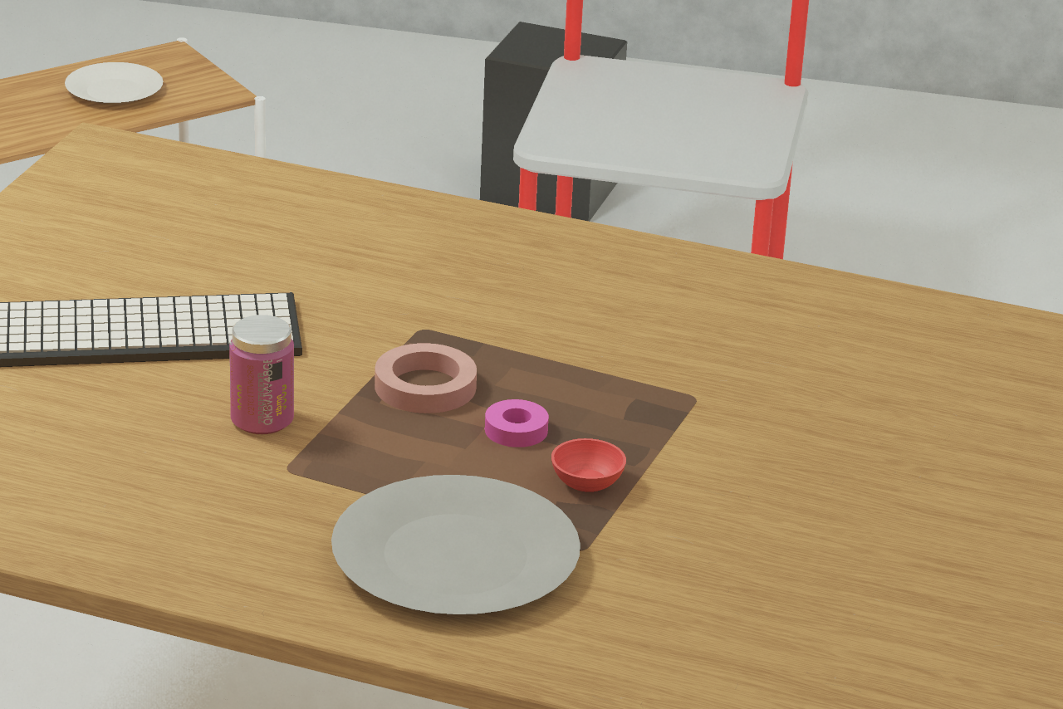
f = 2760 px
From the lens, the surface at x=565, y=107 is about 4.55 m away.
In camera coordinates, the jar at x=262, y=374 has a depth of 2.97 m.
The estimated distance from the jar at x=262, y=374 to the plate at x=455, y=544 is 0.30 m.
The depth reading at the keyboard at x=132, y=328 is 3.17 m.
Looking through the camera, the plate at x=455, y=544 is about 2.84 m away.
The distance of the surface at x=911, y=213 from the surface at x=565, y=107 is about 1.01 m.
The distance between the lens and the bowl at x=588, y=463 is 2.97 m.
